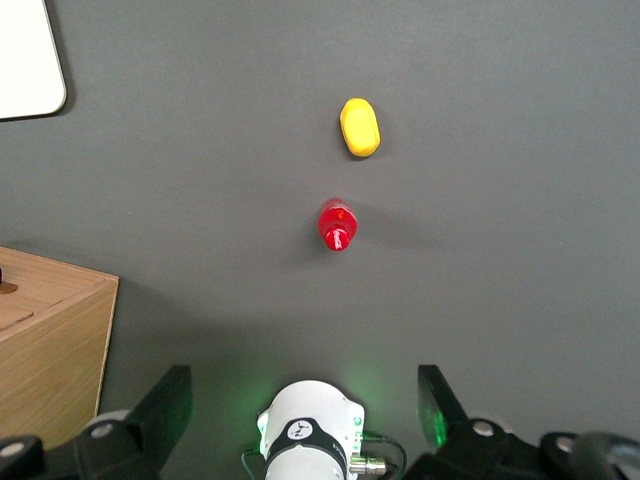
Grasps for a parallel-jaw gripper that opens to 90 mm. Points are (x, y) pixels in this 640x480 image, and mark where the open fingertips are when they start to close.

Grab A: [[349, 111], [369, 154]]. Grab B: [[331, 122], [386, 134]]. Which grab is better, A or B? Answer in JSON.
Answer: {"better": "B", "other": "finger_hits_object"}

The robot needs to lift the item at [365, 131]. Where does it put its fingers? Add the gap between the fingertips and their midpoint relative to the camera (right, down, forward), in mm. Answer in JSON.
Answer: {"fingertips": [[335, 133], [382, 124]], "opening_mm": 70, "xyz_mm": [50, -165, 569]}

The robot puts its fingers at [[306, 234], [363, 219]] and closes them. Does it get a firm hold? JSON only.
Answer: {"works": true}

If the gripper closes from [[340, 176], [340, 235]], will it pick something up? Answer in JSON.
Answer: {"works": false, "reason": "finger_hits_object"}

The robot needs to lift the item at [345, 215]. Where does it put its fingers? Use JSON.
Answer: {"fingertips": [[308, 231], [363, 230]]}

